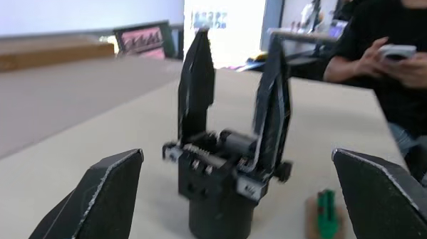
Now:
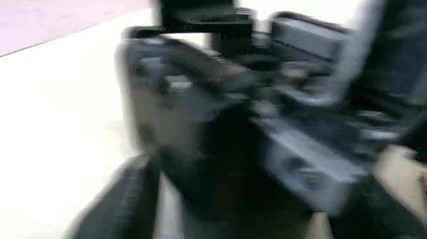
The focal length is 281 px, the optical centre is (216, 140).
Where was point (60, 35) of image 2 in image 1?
[94, 118]
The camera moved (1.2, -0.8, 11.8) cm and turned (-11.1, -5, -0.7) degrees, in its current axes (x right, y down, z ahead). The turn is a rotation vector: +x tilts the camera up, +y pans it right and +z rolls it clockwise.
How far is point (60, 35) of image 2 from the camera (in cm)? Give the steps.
Same point in image 1: (94, 118)
Lens distortion: small
Without the rotation = (94, 118) rotated by (11.1, 5, 0.7) degrees = (119, 62)
Parallax in x = 119 - 60 = 59 px
Pixels from centre = 119 - 216 = -97 px
Depth = (focal length · move right - pixels from centre · move ahead) / parallax = (281 · 1.2 - (-97) · 11.8) / 59 = (337.2 - (-1144.6)) / 59 = 1481.8 / 59 = 25.1 cm
